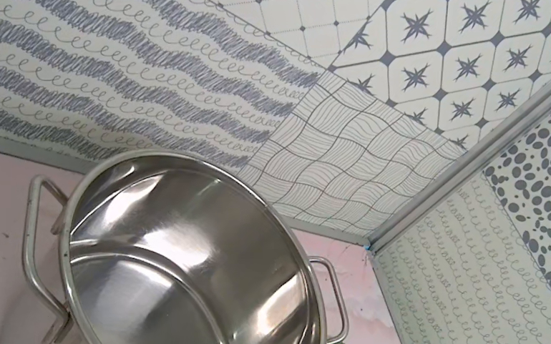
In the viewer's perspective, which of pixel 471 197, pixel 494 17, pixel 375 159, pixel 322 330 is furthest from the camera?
pixel 471 197

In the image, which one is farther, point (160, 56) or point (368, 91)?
point (368, 91)

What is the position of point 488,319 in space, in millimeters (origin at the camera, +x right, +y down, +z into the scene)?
(378, 244, 807)

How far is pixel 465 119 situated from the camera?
0.811 m

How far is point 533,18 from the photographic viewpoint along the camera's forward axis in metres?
0.685

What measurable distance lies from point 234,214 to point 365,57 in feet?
0.913

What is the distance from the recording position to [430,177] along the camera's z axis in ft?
3.004

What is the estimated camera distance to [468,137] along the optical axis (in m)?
0.856

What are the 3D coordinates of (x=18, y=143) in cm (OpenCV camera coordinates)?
(-30.8, -3.1, 62.2)

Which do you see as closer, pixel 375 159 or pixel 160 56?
pixel 160 56

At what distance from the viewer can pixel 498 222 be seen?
0.836 meters

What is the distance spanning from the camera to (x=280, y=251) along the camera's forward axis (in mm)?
548

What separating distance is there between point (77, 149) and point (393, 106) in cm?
45.6

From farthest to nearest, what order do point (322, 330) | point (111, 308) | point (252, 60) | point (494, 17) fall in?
point (494, 17) → point (252, 60) → point (111, 308) → point (322, 330)

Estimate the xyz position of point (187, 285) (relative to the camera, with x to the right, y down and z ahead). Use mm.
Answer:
(-107, 135, 616)

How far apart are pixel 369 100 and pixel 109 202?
404mm

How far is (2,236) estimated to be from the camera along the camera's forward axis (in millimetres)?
526

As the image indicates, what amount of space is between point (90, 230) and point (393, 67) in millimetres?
446

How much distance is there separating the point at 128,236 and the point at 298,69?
292 mm

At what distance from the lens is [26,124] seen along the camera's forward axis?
0.613 m

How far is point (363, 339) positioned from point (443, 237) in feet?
0.879

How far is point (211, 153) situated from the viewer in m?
0.723

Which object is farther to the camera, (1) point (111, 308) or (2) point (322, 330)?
(1) point (111, 308)
